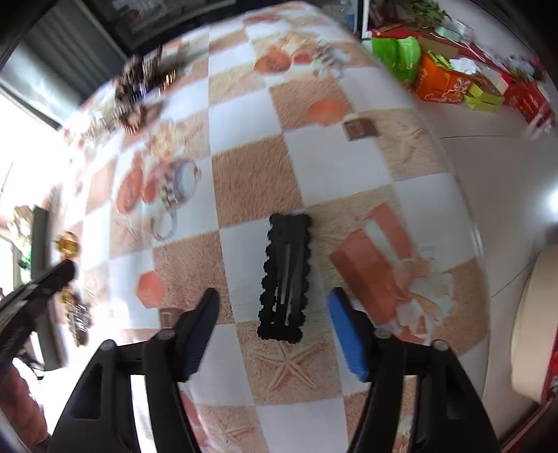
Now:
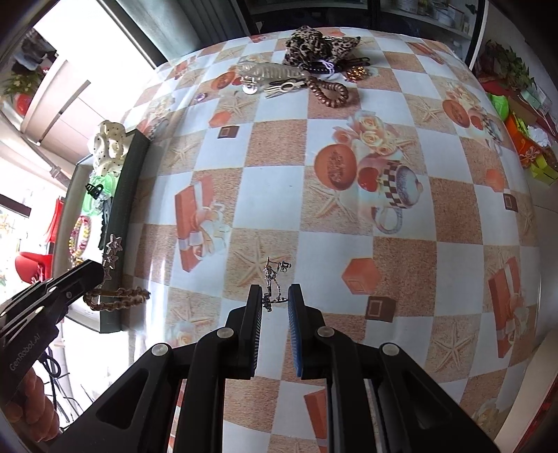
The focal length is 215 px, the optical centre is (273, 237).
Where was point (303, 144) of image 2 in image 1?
[113, 181]
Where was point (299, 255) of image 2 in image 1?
[111, 283]
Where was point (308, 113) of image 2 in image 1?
[121, 148]
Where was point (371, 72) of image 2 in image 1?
[185, 73]
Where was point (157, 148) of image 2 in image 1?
[52, 215]
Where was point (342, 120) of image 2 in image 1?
[142, 141]
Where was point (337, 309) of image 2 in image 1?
[139, 324]
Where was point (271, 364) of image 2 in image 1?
hidden
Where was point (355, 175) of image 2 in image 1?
[140, 193]
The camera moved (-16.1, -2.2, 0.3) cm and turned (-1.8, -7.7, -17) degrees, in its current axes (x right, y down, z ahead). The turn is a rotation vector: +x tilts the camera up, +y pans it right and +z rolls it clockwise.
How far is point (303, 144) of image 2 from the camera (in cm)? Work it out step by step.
Match in image 1: (113, 181)
Lens distortion: too large to triangulate
Depth by eye ~ 20.6 cm
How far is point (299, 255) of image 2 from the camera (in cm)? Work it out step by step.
Match in image 1: (111, 283)
Lens distortion: too large to triangulate
Depth by eye ~ 18.0 cm
